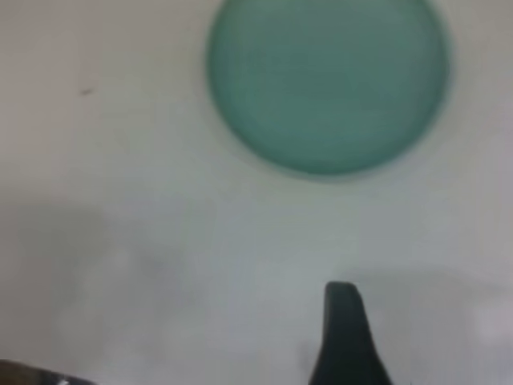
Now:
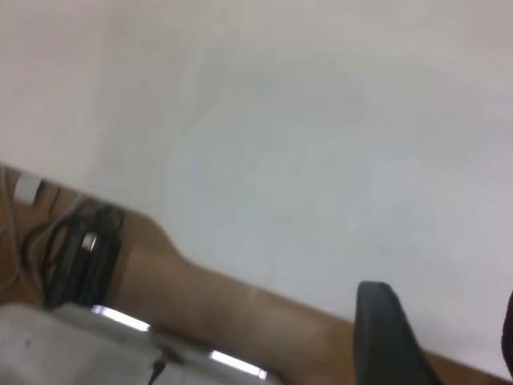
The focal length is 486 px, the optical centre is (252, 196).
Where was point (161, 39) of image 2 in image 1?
[83, 184]
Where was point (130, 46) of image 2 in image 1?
[51, 195]
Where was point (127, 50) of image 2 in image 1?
[49, 200]
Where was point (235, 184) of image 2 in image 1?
[179, 334]
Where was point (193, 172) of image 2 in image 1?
[133, 326]
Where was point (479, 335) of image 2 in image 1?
out of view
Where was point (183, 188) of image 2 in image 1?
[124, 345]
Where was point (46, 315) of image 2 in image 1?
out of view
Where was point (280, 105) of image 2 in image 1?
[215, 241]
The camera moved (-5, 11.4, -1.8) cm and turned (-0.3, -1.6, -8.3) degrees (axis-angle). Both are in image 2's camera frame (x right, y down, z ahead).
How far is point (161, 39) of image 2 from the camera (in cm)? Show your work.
Match in image 1: (83, 184)
Lens distortion: small
Corrected for the turn = (83, 184) rotated by (0.3, 1.6, 8.3) degrees = (102, 159)
Shift in y = 159 - 39 = 120 px
Pixels from centre = 159 - 196 = -37 px
Depth = (focal length * move down - pixels from centre * move ahead) / shift = (486 * 11.4 - (-37) * (-1.8)) / 120 = (5540.4 - 66.6) / 120 = 5473.8 / 120 = 45.6 cm
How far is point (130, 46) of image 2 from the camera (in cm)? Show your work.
Match in image 1: (51, 195)
Lens distortion: small
Corrected for the turn = (51, 195) rotated by (0.3, 1.6, 8.3) degrees = (69, 165)
Shift in y = 165 - 46 = 119 px
Pixels from centre = 165 - 196 = -31 px
Depth = (focal length * move down - pixels from centre * move ahead) / shift = (486 * 11.4 - (-31) * (-1.8)) / 119 = (5540.4 - 55.8) / 119 = 5484.6 / 119 = 46.1 cm
